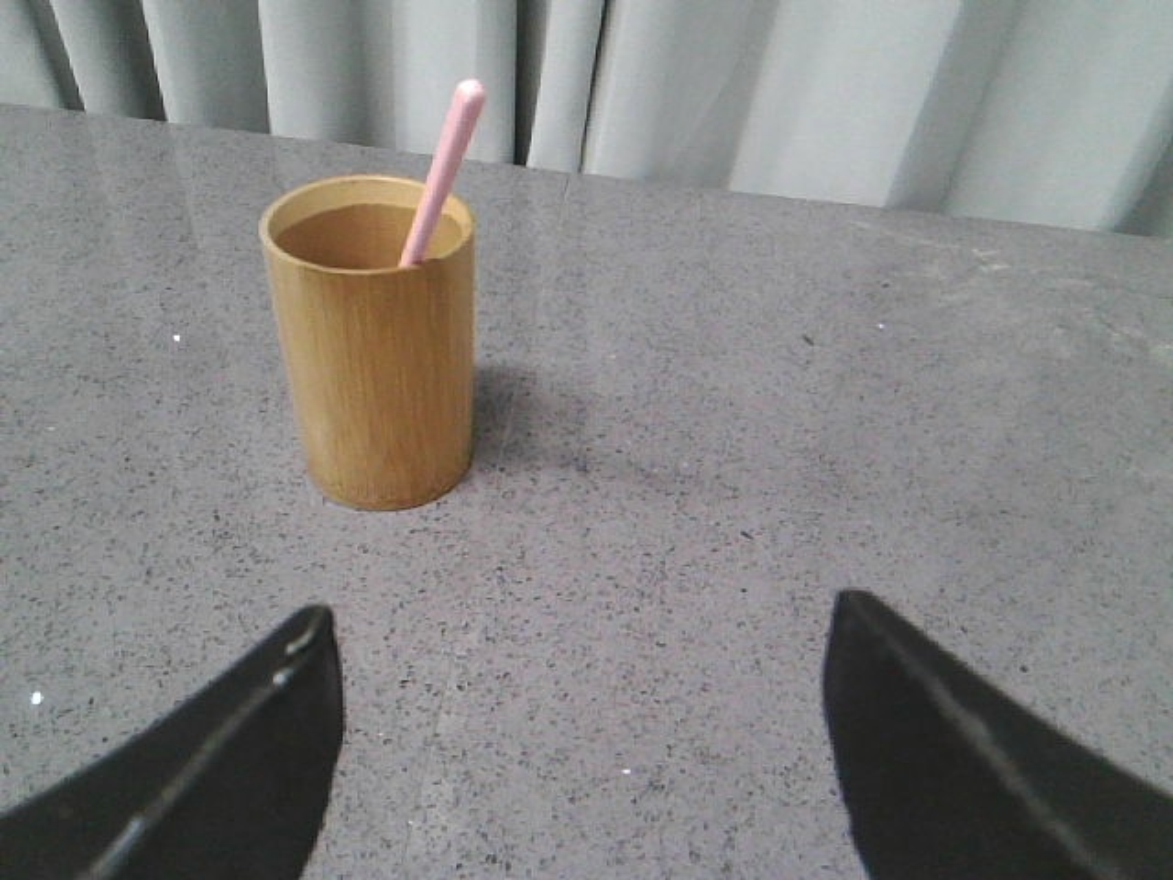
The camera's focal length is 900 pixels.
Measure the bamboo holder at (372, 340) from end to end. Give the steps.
Actual span ≈ 14.4 cm
Endpoints: (367, 176), (367, 506)
Apparent span = 506 - 176 = 330 px
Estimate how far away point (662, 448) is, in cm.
46.3
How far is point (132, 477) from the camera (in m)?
0.418
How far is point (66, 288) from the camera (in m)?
0.527
